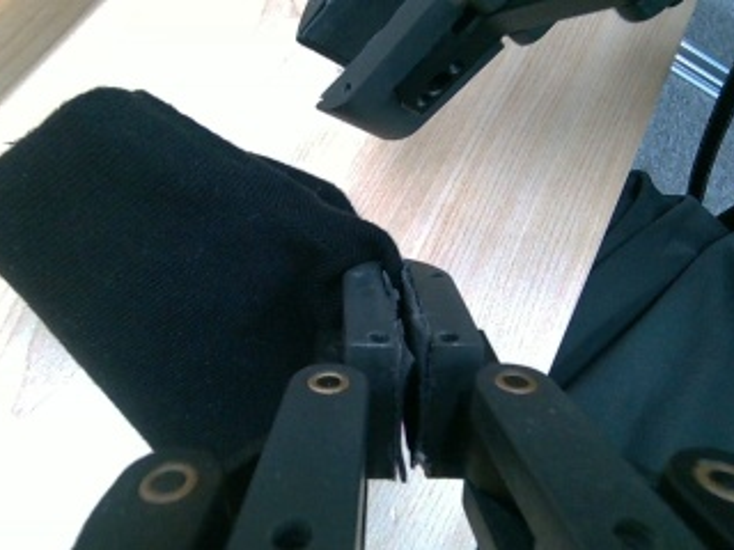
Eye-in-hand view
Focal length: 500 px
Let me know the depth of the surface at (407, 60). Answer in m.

0.105 m

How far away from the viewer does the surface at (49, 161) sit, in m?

0.085 m

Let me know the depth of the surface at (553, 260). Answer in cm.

17.3 cm

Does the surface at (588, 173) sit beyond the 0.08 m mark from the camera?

yes

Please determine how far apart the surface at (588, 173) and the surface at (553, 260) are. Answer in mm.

39 mm

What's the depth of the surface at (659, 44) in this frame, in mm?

210 mm

